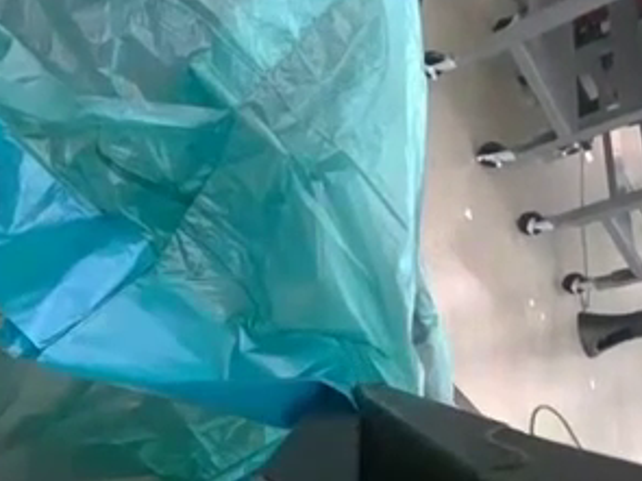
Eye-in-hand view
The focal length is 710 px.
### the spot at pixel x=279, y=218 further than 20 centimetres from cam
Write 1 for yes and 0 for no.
0

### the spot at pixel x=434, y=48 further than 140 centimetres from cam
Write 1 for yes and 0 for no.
1

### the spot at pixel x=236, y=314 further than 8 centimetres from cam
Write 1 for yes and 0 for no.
1

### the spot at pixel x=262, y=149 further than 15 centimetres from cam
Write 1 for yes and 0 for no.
0

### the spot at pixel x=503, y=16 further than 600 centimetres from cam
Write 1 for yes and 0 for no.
0

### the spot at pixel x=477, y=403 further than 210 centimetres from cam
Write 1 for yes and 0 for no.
1

